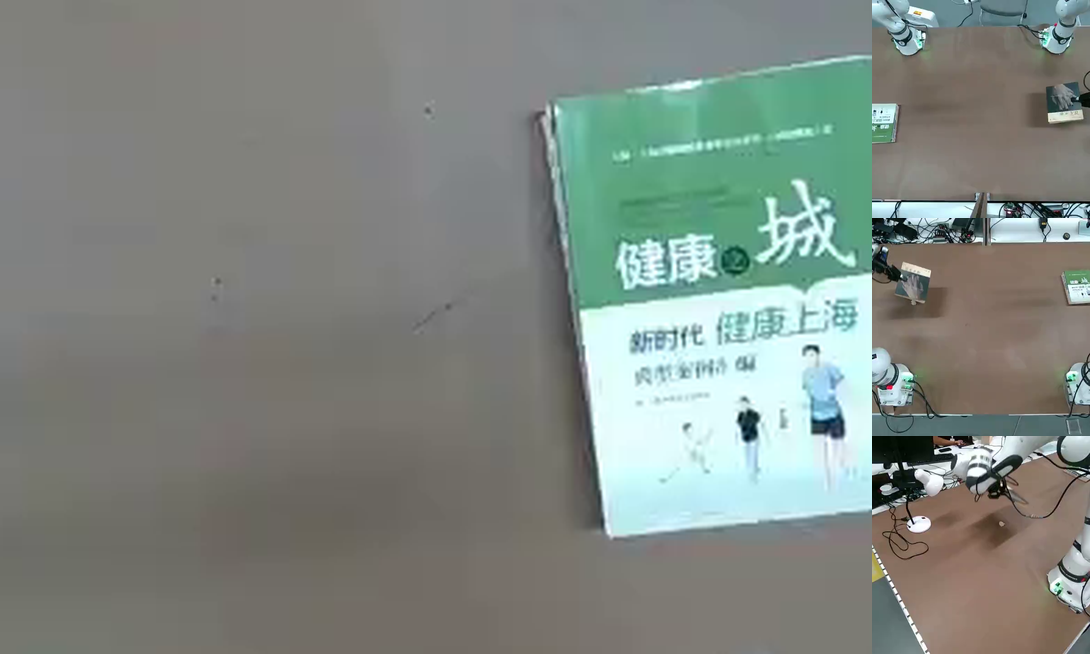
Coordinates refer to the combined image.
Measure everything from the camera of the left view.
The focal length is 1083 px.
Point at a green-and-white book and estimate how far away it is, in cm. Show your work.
Location: (739, 293)
Edge pixels: (712, 78), (757, 521)
Apparent span = √((757 − 712)² + (521 − 78)²) = 445 px
Real span ≈ 24.0 cm
Distance from the camera = focal length × real span ÷ apparent span = 1083 × 24.0 ÷ 445 = 58.4 cm
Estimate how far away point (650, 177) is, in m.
0.57
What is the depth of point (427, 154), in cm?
61.3
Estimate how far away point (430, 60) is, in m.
0.61
